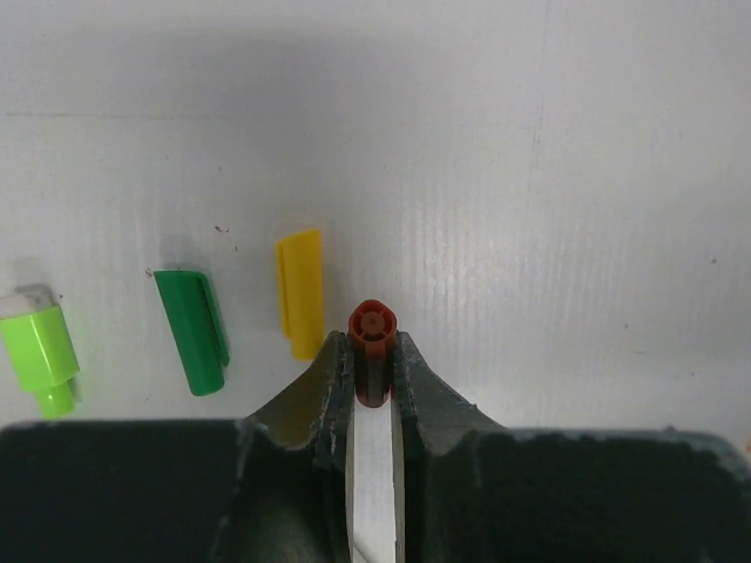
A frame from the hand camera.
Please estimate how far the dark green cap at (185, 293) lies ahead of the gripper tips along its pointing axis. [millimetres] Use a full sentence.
Only counting the approach direction, the dark green cap at (185, 293) is forward of the fingertip plane by 6 millimetres.

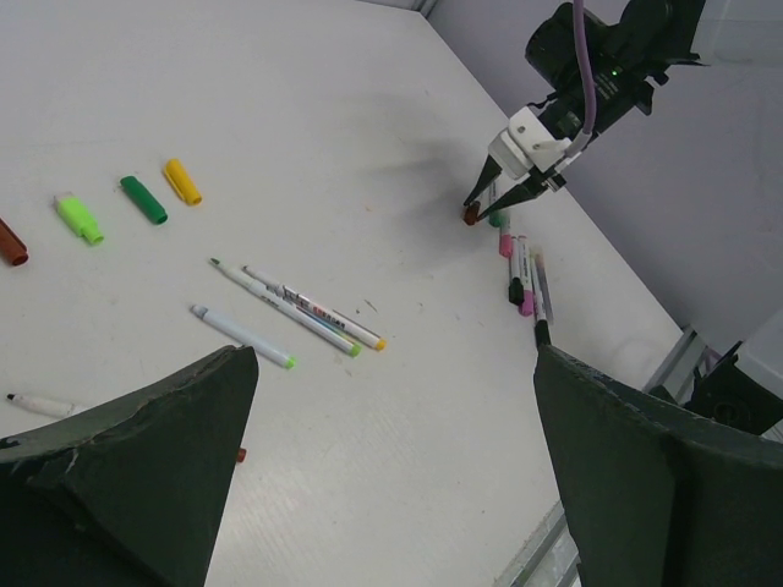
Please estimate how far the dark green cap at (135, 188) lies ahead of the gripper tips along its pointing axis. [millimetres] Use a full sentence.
Only counting the approach direction, the dark green cap at (135, 188) is forward of the fingertip plane by 207 millimetres.

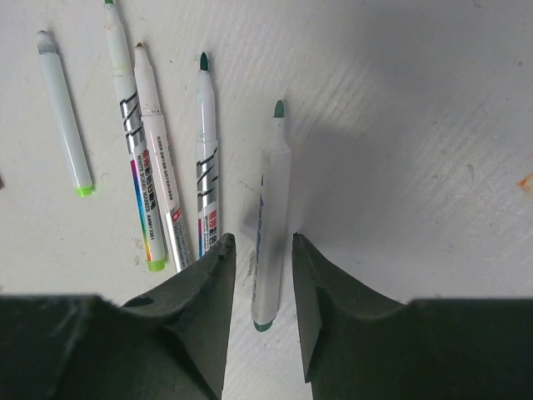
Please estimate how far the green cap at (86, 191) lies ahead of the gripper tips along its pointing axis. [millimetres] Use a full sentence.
Only counting the approach direction, the green cap at (86, 191) is forward of the fingertip plane by 36 millimetres.

